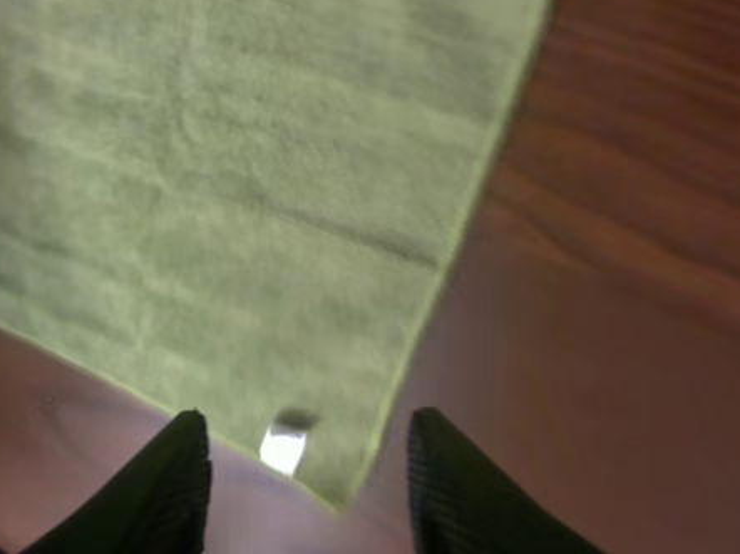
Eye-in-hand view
<question>Measure the sideways offset of the cloth @ (223,116) from the jaws. Roughly is fine.</question>
<answer>Left: 40 millimeters.</answer>
<question>As viewed from the wrist camera, by how much is the cloth @ (223,116) above or below the gripper's line? Roughly is fine.</question>
<answer>Up: 20 millimeters.</answer>
<question>how far do I still have to push forward to be even with the cloth @ (223,116)
Roughly is fine.</question>
<answer>Roughly 198 millimeters.</answer>
